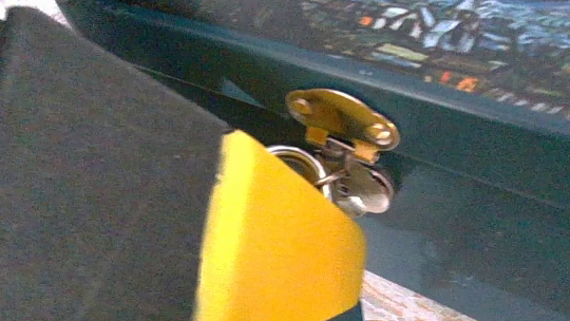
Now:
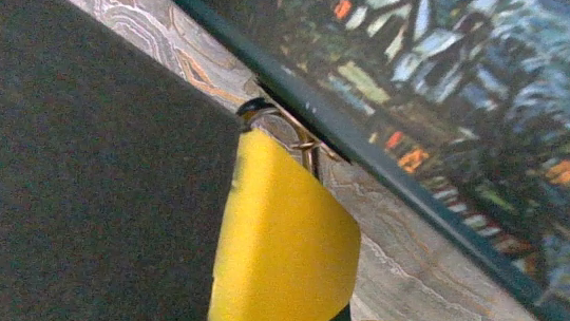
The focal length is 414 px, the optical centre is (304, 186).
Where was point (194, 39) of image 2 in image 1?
hidden
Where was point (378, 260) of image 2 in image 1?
hidden
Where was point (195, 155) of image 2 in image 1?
moved
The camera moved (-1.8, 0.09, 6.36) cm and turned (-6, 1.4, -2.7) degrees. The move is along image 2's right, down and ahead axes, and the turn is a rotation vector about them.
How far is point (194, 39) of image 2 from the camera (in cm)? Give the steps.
Match in image 1: hidden, so can't triangulate
Depth by eye ≈ 15.6 cm
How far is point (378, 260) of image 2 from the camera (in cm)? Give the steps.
Match in image 1: hidden, so can't triangulate
Depth by eye ≈ 12.8 cm
